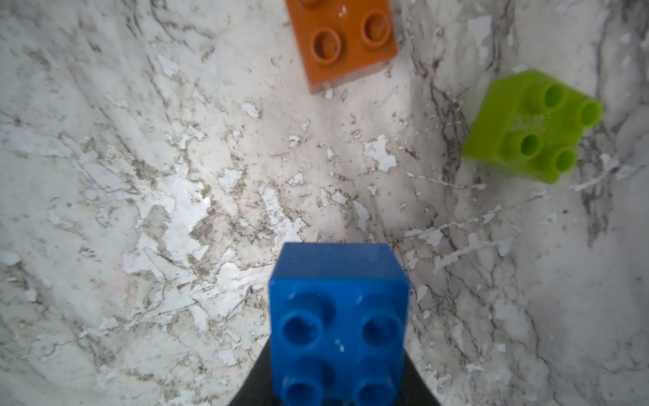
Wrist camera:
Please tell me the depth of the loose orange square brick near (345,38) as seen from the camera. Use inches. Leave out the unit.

2.9

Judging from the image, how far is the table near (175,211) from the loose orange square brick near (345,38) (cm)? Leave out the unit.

9.6

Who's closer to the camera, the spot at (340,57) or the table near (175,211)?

spot at (340,57)

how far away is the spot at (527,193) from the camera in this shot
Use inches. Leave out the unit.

4.4

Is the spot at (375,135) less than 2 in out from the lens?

no

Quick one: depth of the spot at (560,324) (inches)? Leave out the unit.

5.3

